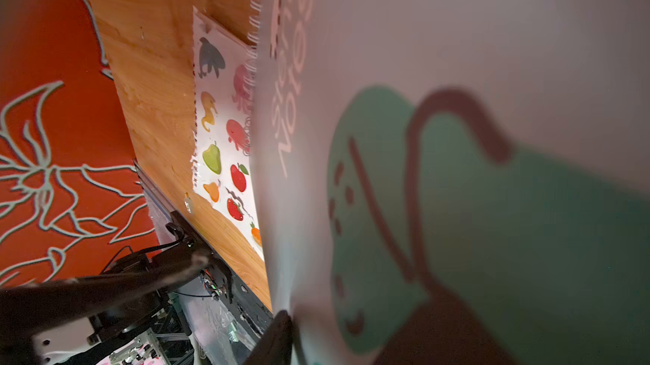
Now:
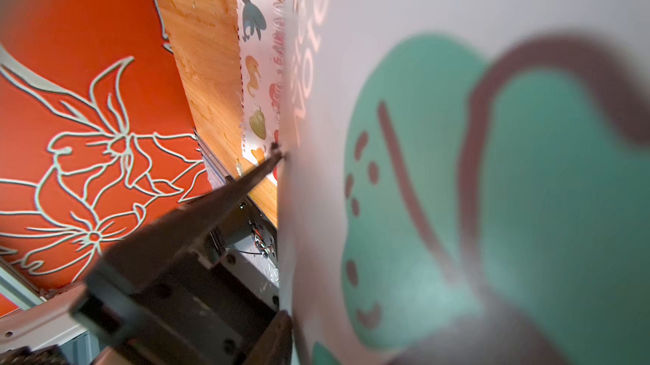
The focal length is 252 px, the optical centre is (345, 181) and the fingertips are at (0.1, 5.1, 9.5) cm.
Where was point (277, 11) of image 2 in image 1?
[251, 53]
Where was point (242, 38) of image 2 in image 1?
[197, 74]
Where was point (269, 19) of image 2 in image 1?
[230, 60]
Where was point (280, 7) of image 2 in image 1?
[253, 51]
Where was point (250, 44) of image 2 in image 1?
[207, 80]
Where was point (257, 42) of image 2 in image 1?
[214, 79]
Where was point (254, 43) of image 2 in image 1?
[211, 80]
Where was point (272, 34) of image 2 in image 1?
[231, 74]
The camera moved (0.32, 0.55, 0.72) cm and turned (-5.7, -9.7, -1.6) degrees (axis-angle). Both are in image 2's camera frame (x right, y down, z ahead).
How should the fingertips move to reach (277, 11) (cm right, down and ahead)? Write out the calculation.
Same point in image 1: (251, 53)
Lens distortion: small, but non-square pixels can throw off triangulation
Depth by eye ≈ 18.5 cm
Right of the camera ≈ -5.0 cm
Down from the camera ≈ -11.7 cm
Offset = (right, down, depth) - fingertips = (-5.0, -11.7, 18.5) - (0.1, 5.1, 9.5) = (-5.1, -16.8, 9.0) cm
If I closed now, would that point be between the fingertips? no
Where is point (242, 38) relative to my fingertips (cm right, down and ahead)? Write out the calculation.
Same point in image 1: (197, 74)
Lens distortion: small, but non-square pixels can throw off triangulation
Depth by eye ≈ 23.4 cm
Right of the camera ≈ -9.7 cm
Down from the camera ≈ -12.4 cm
Offset = (right, down, depth) - fingertips = (-9.7, -12.4, 23.4) - (0.1, 5.1, 9.5) = (-9.8, -17.5, 13.9) cm
If I closed now, would that point be between the fingertips? no
